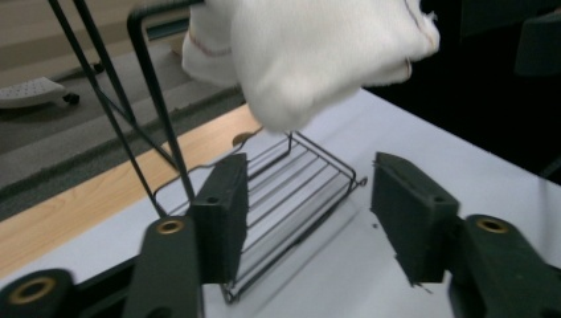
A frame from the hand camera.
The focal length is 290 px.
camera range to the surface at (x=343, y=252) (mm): 320
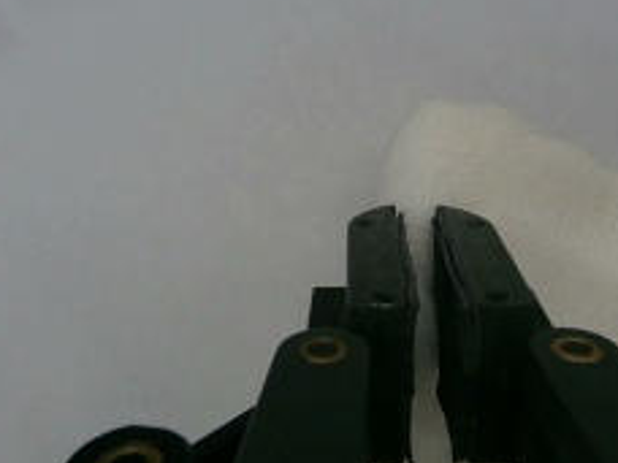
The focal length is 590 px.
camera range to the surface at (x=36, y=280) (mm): 168
